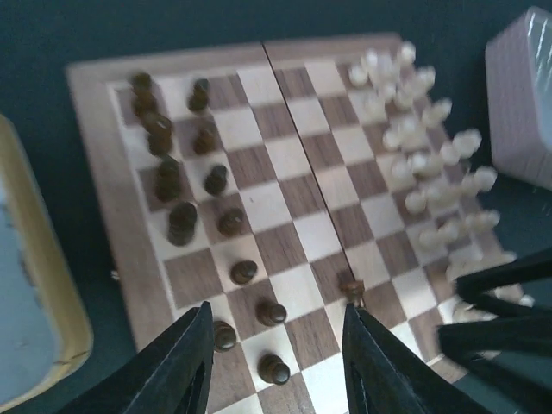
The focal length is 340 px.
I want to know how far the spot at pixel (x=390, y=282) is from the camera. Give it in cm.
24 cm

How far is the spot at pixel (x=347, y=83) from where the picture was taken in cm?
29 cm

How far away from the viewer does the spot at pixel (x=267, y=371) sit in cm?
19 cm

